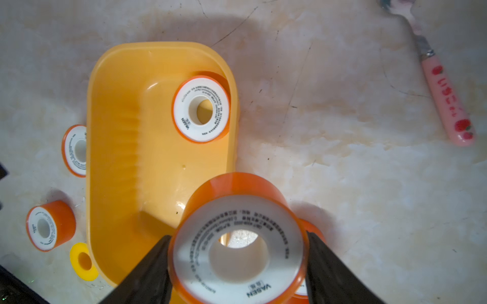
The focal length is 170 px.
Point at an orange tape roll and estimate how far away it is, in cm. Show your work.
Location: (278, 261)
Opposite edges: (172, 238), (307, 238)
Span in the image = 307 - 172 = 135 px
Actual span ≈ 6.7 cm
Depth = focal length × actual span / span in the image = 170 × 6.7 / 135 = 8.4 cm
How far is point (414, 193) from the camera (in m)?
0.174
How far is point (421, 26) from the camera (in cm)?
16.5
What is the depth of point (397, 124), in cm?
17.3
